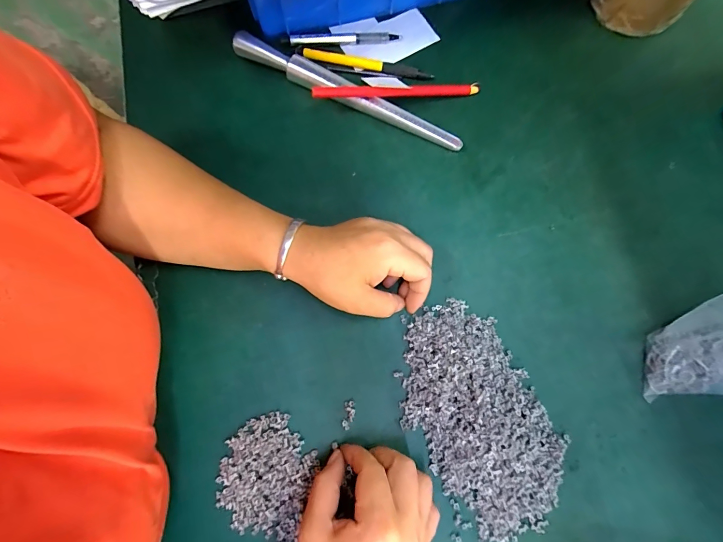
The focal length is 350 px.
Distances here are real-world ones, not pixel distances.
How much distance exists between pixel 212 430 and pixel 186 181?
19.8cm

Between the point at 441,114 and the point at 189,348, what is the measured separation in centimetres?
32.1

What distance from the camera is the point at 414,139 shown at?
1.117ft

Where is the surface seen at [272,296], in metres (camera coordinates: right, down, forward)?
(-0.078, 0.022, 0.305)

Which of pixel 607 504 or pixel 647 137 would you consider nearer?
pixel 607 504

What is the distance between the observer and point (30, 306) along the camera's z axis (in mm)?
164

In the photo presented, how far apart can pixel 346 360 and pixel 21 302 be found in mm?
208

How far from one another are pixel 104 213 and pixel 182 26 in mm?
244

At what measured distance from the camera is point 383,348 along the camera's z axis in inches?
11.76

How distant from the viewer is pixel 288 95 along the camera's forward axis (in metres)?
0.35

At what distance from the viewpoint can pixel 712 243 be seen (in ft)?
1.05

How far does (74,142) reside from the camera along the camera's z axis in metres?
0.19

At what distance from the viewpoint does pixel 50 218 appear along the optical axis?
0.579ft

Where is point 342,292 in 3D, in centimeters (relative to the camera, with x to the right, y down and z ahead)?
(-1.4, 1.6, 25.4)

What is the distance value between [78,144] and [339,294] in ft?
0.59

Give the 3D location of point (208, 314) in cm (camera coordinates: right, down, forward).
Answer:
(-13.3, 3.8, 30.1)

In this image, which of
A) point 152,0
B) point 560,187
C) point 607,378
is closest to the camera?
point 152,0

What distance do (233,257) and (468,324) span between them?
203mm

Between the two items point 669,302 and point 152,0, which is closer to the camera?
point 152,0

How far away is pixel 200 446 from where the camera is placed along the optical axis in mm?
276

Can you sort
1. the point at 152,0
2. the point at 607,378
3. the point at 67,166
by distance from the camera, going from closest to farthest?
the point at 67,166 → the point at 152,0 → the point at 607,378

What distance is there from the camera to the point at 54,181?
0.640 feet
